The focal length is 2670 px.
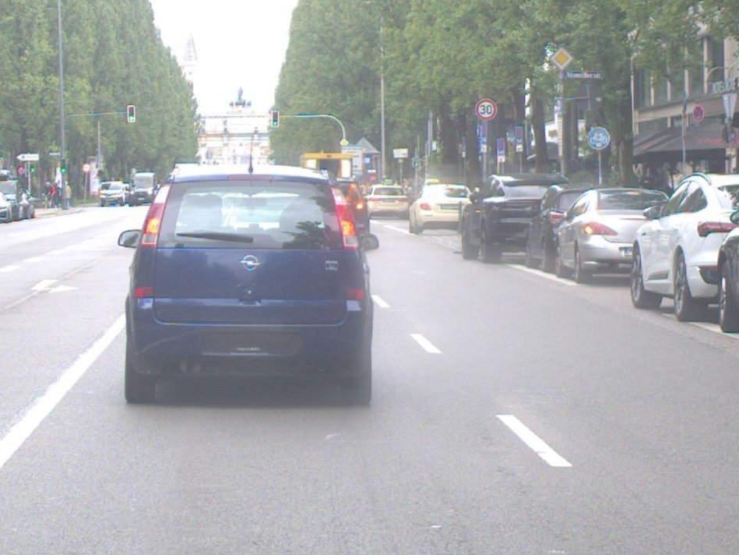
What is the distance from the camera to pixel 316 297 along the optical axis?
55.9ft

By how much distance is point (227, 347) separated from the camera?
16741 millimetres

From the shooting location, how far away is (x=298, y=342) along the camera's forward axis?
17.1 metres

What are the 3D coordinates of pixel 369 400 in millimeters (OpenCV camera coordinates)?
(0, 787, 17307)

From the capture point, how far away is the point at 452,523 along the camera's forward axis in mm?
11987

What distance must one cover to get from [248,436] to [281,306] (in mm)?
1392

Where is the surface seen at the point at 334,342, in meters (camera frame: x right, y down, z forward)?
(-0.22, 0.41, 17.03)

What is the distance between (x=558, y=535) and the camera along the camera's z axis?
11.6 metres

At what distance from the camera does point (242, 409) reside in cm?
1783

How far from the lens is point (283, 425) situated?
652 inches

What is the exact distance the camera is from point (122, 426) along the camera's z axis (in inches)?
646

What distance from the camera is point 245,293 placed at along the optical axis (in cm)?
1700

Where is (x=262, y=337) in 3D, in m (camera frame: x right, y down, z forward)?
(-0.68, 0.38, 16.92)

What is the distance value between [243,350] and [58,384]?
272 cm
